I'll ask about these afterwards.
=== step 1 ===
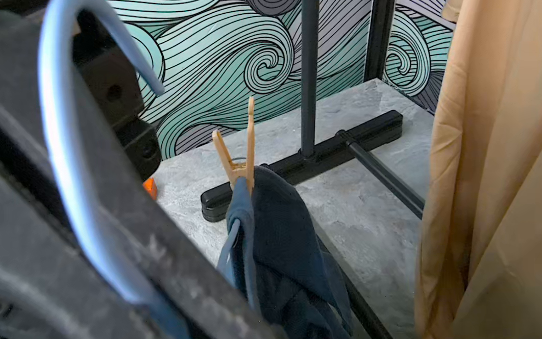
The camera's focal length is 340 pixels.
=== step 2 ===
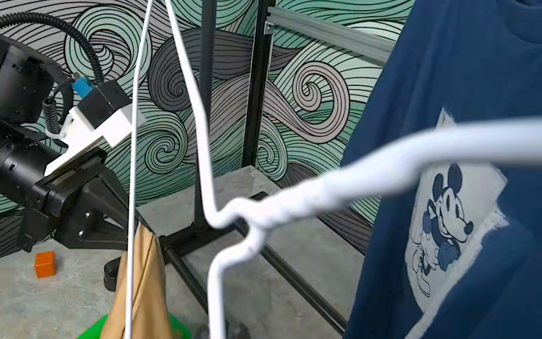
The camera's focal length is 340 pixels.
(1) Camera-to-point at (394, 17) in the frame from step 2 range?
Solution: About 61.8 cm from the camera.
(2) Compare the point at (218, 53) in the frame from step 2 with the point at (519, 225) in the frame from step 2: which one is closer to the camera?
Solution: The point at (519, 225) in the frame from step 2 is closer.
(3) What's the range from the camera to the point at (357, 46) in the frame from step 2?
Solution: Its depth is about 64.9 cm.
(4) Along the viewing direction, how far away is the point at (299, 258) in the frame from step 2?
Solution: Estimated at 73.8 cm.
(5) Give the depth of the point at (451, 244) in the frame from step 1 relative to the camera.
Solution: About 40.5 cm.
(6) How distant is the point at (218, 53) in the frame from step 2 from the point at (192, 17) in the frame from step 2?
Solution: That's roughly 10.9 cm.
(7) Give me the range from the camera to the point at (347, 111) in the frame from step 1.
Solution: Approximately 73.3 cm.
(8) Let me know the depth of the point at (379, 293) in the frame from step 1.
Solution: Maybe 47.6 cm.
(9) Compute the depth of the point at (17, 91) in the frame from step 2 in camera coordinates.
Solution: The point at (17, 91) in the frame from step 2 sits about 27.4 cm away.
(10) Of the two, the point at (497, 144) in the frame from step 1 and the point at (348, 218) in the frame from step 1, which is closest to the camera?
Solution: Going with the point at (497, 144) in the frame from step 1.
